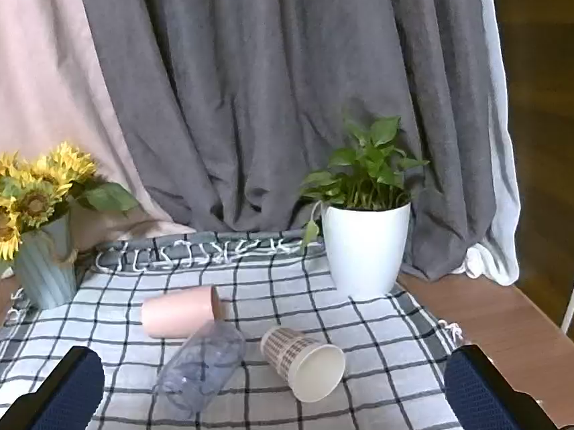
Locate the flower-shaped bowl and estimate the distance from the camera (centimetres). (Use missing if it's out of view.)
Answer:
missing
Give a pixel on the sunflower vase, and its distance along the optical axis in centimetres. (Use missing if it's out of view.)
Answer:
column 46, row 270, 62.3 cm
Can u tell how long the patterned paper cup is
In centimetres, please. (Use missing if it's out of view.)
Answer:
9.9 cm
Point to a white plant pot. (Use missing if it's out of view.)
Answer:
column 365, row 248
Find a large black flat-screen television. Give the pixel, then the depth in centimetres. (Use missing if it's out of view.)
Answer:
missing
